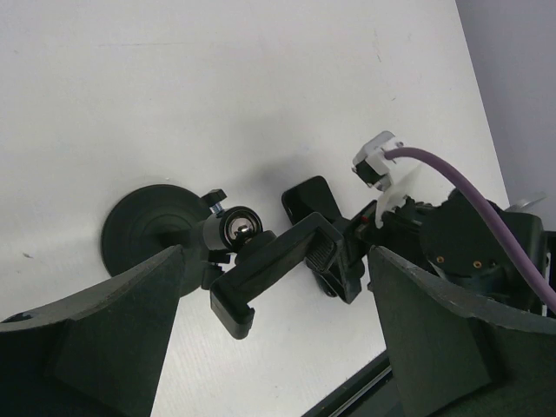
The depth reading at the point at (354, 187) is forty-eight centimetres.
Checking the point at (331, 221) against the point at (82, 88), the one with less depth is the point at (82, 88).
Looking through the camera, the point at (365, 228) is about thirty-one centimetres away.
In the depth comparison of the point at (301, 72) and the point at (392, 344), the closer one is the point at (392, 344).
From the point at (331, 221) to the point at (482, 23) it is sixty centimetres.
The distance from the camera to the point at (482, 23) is seventy centimetres.
